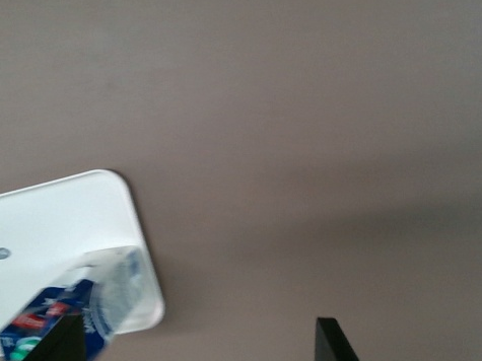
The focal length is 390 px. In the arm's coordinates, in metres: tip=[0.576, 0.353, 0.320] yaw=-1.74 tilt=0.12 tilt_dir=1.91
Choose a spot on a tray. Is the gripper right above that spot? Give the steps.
Tray: at (23, 234)
Going straight down, the gripper lands at: (245, 187)
Gap right in the picture ≈ -0.295 m
Gap up in the picture ≈ -0.066 m
Picture right, in the arm's axes = (cos(yaw), sin(yaw)) = (cos(-1.74), sin(-1.74)) = (-0.168, -0.986)
Picture up, in the arm's axes = (-sin(yaw), cos(yaw)) = (0.986, -0.168)
Move = gap right × picture right + gap up × picture up = -0.295 × (-0.168, -0.986) + (-0.066) × (0.986, -0.168) = (-0.016, 0.302) m
Target = tip + move = (0.576, 0.353) + (-0.016, 0.302) = (0.560, 0.655) m
Distance to move = √((-0.016)² + 0.302²) = 0.302 m
Lined up (within 0.02 m)? 0.302 ≥ 0.02, so no
